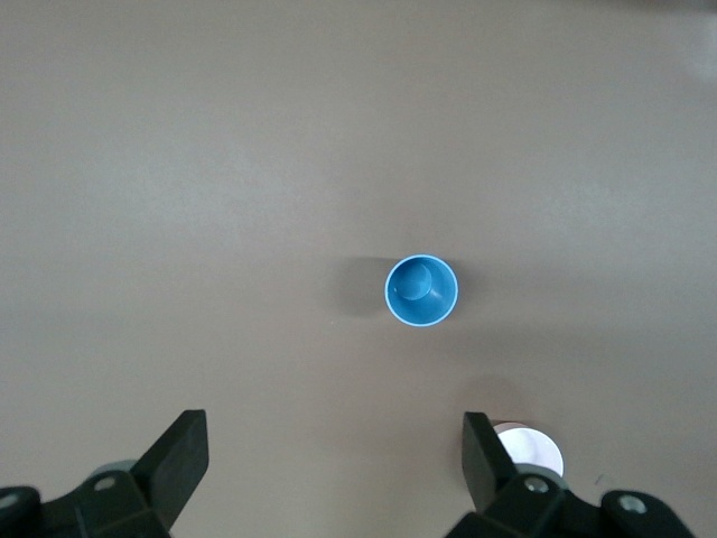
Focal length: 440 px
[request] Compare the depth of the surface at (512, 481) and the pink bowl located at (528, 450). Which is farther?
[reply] It would be the pink bowl located at (528, 450).
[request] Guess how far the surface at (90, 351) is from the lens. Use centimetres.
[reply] Its depth is about 61.1 centimetres.
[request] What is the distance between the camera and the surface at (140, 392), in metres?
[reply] Close to 0.617 metres.
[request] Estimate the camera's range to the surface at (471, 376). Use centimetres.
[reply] Estimated at 61.8 centimetres.
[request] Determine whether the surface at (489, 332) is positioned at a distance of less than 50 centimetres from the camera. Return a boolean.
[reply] False
